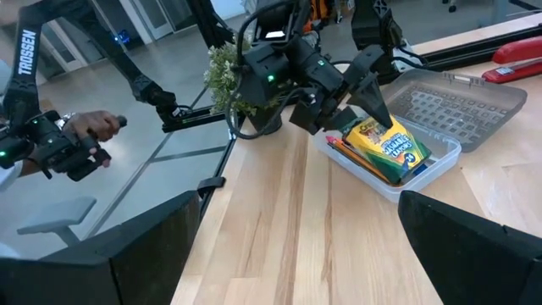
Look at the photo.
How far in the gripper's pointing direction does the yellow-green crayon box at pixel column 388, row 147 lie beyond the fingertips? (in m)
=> Close to 0.279m.
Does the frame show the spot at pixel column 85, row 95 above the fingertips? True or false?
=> True.
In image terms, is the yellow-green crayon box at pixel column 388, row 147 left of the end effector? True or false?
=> False.
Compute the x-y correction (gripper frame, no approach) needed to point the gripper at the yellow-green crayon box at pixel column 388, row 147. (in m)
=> Shift 0.158m right and 0.075m down.
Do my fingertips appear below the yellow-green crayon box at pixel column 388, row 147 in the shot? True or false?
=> True.
